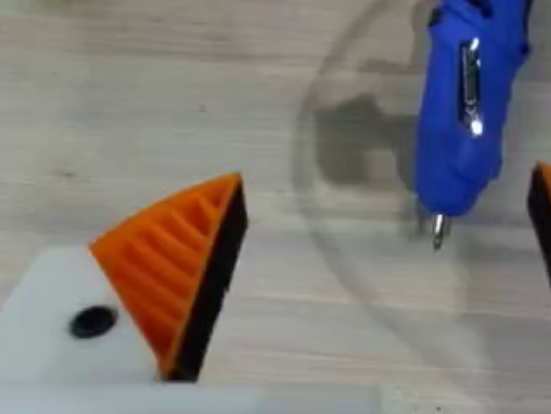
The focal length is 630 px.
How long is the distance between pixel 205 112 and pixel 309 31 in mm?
80

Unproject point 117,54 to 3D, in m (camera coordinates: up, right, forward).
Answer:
(0.092, -0.093, 0.386)

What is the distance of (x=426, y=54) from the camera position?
348mm

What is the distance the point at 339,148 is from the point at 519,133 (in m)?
0.107

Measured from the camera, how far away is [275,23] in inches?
14.23

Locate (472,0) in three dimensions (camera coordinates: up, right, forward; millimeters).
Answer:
(104, 99, 300)

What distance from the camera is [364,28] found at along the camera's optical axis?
1.152 feet

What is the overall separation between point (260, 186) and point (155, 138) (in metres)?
0.070

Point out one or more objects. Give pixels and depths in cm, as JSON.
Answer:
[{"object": "blue screwdriver", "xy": [481, 30], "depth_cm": 29.9}]

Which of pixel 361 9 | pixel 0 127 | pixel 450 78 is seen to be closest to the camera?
pixel 450 78

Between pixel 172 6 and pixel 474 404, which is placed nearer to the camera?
pixel 172 6

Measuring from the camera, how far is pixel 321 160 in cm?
37.8

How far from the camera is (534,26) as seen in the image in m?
0.331

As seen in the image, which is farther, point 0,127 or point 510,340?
point 0,127

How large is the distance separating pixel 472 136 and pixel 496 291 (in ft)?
0.379

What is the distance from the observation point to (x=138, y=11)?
0.377m

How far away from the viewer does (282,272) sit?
15.86 inches

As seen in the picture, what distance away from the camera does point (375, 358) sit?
1.331 ft
